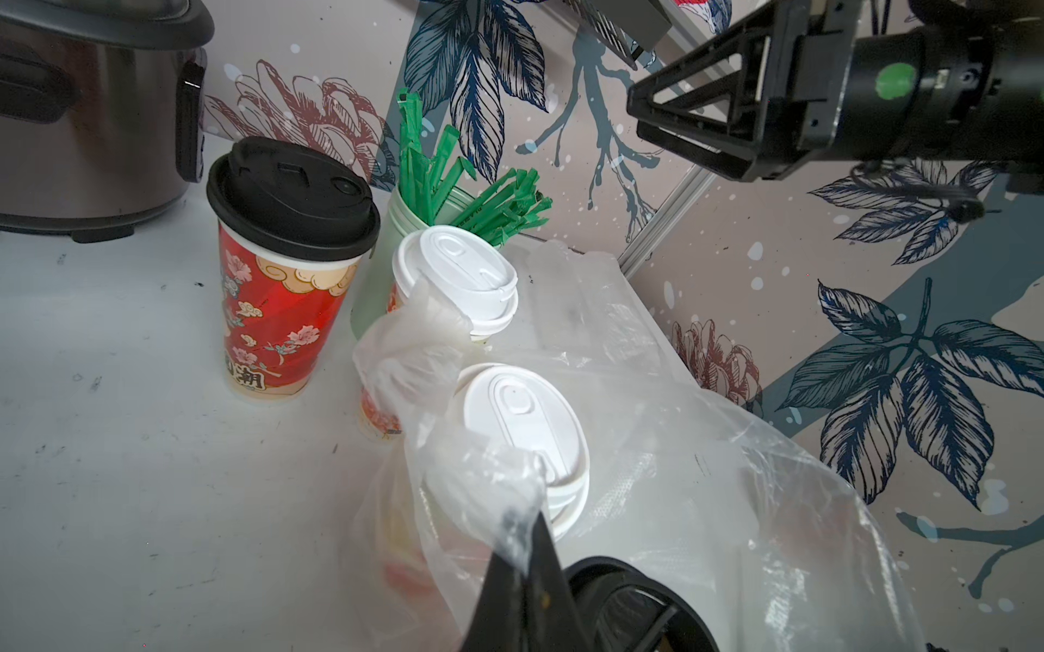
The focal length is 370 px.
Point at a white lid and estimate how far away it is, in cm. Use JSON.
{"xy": [465, 268], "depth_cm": 24.0}
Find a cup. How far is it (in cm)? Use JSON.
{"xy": [299, 220], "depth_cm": 19.2}
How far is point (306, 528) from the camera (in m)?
0.258
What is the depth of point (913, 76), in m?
0.172
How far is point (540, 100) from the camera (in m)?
0.637
